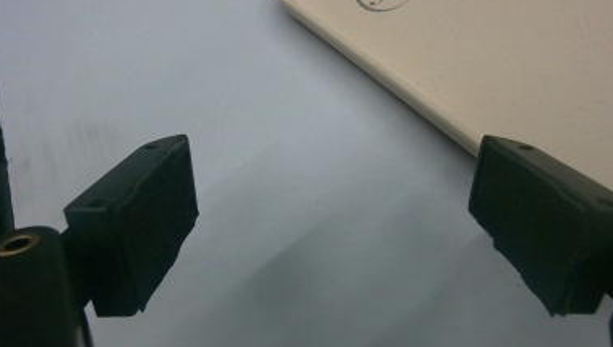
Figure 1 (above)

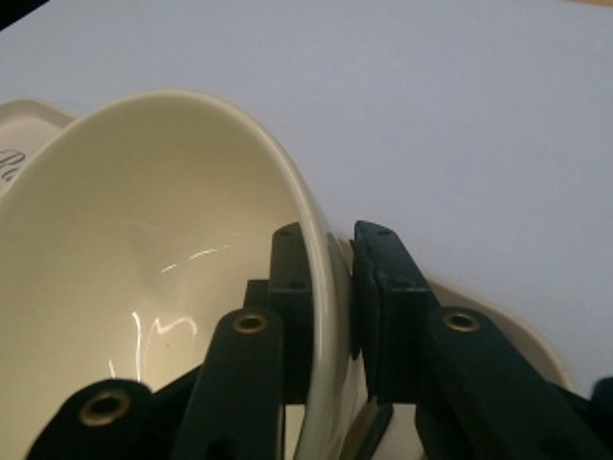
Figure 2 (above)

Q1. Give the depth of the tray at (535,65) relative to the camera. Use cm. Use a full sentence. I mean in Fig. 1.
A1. The tray at (535,65) has a depth from the camera of 13.1 centimetres.

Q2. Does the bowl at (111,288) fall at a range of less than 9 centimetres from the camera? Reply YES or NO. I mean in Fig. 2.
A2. NO.

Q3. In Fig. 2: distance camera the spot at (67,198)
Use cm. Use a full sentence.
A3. The photo places the spot at (67,198) at a depth of 16.4 centimetres.

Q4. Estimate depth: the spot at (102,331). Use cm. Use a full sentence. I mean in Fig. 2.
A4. In camera coordinates, the spot at (102,331) has a depth of 17.2 centimetres.

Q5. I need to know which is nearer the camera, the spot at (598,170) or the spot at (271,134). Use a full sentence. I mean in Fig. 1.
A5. From the camera's viewpoint, the closer of the spot at (598,170) and the spot at (271,134) is the spot at (598,170).

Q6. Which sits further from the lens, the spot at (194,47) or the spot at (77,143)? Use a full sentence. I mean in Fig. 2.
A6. Comparing how far the spot at (77,143) and the spot at (194,47) are from the camera, the farther is the spot at (194,47).

